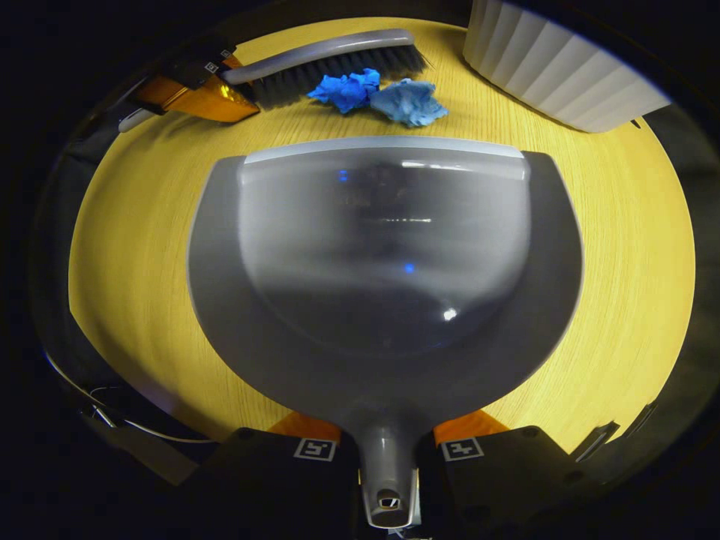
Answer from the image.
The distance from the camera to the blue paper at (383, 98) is 11 centimetres.
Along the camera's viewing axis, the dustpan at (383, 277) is 13 centimetres out.
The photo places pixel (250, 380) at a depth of 9 centimetres.
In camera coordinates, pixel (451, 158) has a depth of 12 centimetres.
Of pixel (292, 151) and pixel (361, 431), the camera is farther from pixel (292, 151).
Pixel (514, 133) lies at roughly 12 centimetres from the camera.
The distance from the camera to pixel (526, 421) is 11 centimetres.
